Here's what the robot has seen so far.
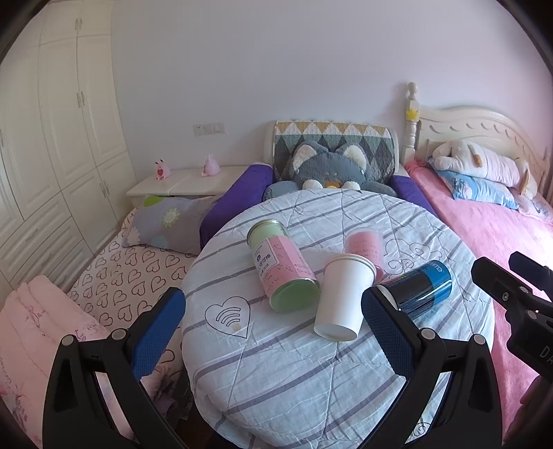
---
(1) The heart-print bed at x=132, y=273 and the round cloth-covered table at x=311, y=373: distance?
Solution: about 1068 mm
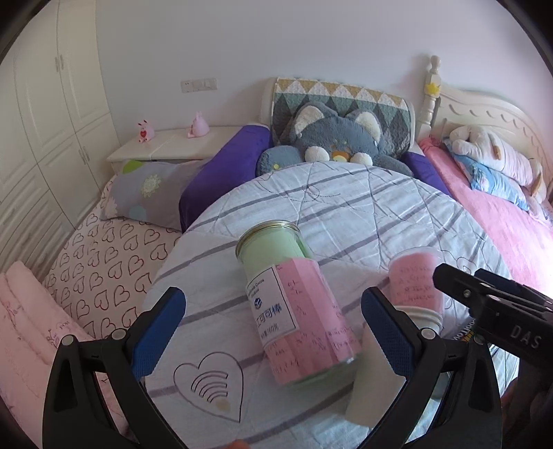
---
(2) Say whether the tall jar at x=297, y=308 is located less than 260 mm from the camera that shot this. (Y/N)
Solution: Y
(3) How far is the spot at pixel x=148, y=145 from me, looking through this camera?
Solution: about 1121 mm
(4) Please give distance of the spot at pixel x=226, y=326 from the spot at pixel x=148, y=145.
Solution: about 1346 mm
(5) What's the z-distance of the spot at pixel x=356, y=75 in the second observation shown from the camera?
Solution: about 809 mm
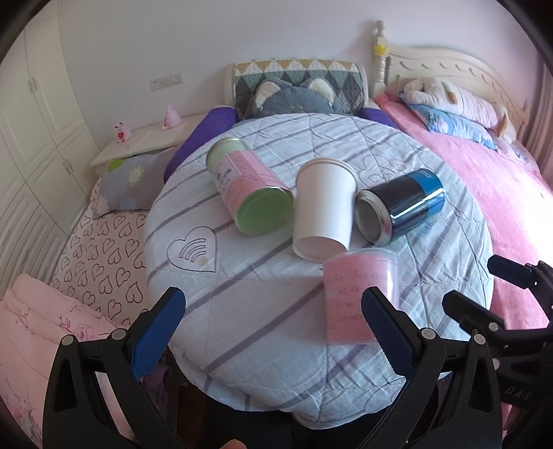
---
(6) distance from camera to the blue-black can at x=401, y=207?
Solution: about 183 mm
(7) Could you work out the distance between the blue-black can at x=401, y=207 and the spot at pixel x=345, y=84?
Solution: about 995 mm
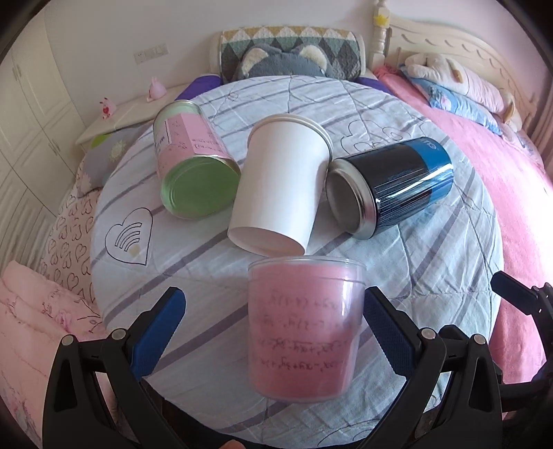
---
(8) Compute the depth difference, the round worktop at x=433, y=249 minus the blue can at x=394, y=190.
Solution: about 25 mm
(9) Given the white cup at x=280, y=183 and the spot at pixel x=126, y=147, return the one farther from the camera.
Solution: the spot at pixel x=126, y=147
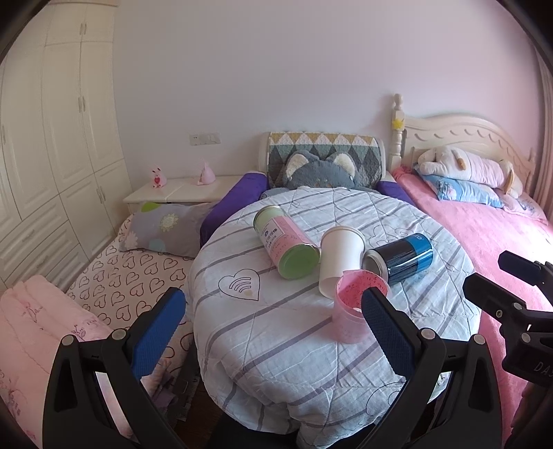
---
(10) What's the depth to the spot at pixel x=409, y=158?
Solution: about 1142 mm
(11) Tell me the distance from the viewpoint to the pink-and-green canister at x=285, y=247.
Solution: about 292 mm
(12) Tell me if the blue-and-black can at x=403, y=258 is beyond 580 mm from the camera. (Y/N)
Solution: N
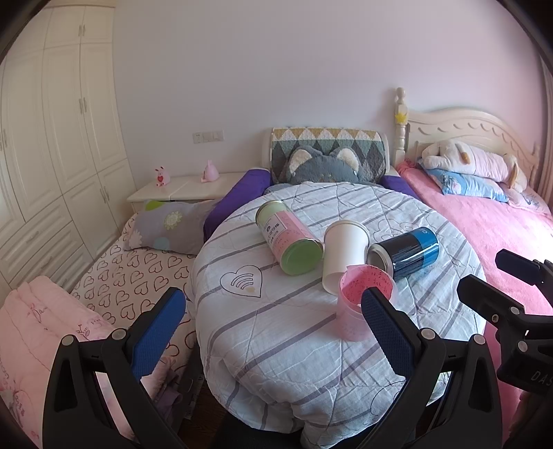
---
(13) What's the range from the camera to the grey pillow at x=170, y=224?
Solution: about 1079 mm
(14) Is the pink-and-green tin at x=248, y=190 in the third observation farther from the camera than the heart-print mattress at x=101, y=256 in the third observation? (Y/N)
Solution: N
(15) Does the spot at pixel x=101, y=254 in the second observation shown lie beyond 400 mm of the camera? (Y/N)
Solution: Y
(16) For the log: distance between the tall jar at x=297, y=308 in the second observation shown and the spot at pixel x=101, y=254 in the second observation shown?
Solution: about 1038 mm
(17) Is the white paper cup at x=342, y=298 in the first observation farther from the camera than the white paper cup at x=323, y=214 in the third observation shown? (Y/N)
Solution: Y
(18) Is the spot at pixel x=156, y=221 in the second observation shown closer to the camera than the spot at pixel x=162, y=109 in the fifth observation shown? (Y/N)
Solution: Y
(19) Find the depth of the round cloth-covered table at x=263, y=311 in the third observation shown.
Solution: about 183 mm
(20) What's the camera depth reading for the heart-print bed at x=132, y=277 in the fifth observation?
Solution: about 921 mm
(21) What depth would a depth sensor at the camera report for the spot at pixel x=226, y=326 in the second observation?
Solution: about 181 mm
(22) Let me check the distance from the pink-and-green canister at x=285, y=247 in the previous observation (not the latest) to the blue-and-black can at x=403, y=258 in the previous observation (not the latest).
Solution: about 172 mm
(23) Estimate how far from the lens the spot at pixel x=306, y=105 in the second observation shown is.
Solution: about 803 mm
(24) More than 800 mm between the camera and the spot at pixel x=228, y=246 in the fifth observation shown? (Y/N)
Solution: N
